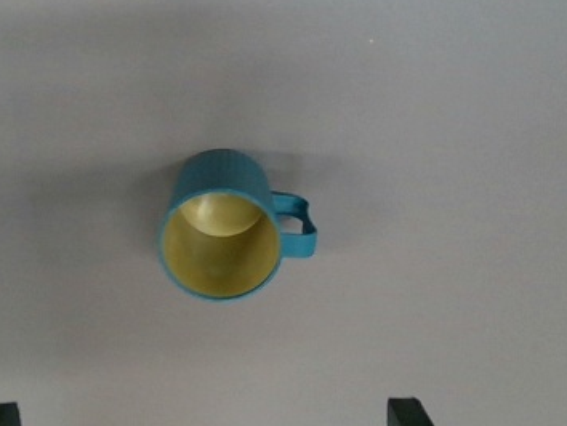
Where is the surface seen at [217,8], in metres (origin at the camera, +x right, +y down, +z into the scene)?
(-0.048, -0.147, 0.438)

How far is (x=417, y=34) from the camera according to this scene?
0.452 metres

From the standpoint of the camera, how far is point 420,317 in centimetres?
55.0

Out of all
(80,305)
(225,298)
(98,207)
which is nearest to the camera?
(225,298)

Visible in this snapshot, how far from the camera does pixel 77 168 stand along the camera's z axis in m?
0.480

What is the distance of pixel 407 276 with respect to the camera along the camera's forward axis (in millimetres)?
533

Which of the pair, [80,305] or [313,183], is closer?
[313,183]

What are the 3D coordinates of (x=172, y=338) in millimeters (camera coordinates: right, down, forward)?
(-99, 111, 547)

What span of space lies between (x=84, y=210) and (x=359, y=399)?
11.88 inches

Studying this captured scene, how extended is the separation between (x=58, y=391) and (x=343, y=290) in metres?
0.277

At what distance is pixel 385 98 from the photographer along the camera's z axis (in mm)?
471

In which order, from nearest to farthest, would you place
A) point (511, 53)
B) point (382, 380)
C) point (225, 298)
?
point (225, 298), point (511, 53), point (382, 380)

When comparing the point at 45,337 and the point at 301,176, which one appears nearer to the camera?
the point at 301,176

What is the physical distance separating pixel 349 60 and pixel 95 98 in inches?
7.61

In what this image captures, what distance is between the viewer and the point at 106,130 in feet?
1.538

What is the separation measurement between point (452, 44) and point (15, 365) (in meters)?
0.460

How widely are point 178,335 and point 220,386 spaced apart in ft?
0.216

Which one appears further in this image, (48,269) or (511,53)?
(48,269)

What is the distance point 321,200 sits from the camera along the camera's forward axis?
0.502m

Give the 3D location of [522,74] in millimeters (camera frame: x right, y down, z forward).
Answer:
(179, -104, 469)

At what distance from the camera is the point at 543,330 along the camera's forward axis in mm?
561

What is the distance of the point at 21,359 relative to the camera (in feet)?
1.799

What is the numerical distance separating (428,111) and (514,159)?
0.082m
